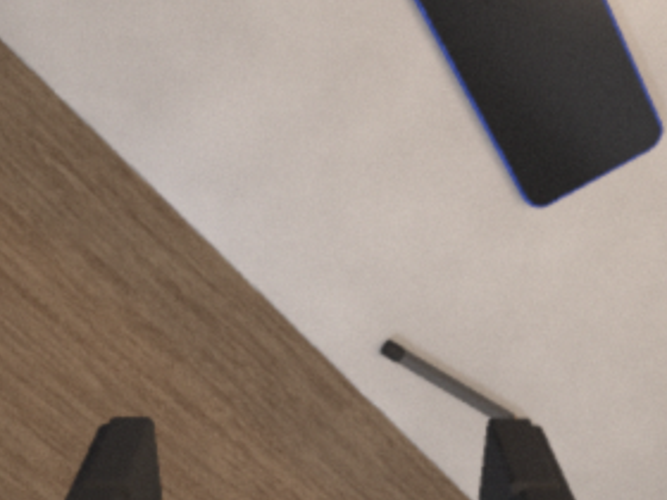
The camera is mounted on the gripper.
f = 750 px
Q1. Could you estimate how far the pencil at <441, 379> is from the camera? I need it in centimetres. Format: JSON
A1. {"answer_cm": 45.1}

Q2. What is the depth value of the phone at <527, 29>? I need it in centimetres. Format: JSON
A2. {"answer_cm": 37.8}

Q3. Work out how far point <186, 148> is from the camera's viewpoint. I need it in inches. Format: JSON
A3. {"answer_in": 16.3}

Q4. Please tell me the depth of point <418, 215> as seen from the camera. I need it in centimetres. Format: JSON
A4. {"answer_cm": 42.4}

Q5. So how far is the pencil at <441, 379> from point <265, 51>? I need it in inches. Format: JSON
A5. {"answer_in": 8.4}

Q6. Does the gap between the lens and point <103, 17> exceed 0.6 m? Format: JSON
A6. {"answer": false}

